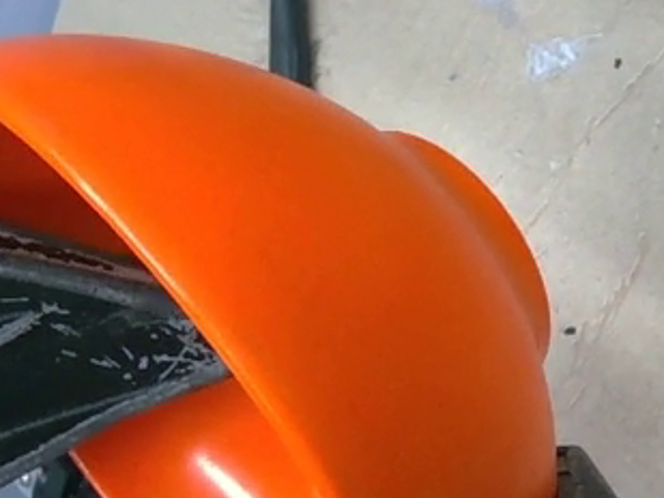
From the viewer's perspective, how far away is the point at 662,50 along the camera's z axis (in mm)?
267

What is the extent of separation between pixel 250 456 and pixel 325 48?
238 mm

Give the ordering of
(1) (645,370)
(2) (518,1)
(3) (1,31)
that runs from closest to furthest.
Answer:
(1) (645,370), (2) (518,1), (3) (1,31)

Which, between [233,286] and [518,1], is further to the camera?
[518,1]

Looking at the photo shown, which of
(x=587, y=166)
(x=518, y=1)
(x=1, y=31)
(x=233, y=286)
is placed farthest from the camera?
(x=1, y=31)

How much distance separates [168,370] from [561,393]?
0.158m

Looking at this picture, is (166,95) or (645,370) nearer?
(166,95)

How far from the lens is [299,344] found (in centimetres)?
8.6

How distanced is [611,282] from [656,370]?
0.100 feet

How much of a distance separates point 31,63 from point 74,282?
55mm

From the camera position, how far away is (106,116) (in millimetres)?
97

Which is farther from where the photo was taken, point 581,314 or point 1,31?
point 1,31

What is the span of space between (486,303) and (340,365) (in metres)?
0.021

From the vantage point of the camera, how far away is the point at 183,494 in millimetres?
174

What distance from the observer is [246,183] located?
3.68 inches

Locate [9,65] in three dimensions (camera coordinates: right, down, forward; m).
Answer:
(-0.032, -0.018, 0.106)

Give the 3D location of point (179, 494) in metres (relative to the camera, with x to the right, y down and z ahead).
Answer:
(-0.027, 0.045, 0.174)

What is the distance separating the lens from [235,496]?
173mm

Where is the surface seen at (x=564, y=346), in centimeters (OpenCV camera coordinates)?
(7.3, 3.0, 28.5)

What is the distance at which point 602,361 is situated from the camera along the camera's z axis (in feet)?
0.900

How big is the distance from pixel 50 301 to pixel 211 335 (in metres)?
0.078

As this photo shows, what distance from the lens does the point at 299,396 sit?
0.084m

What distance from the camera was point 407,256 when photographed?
0.096m
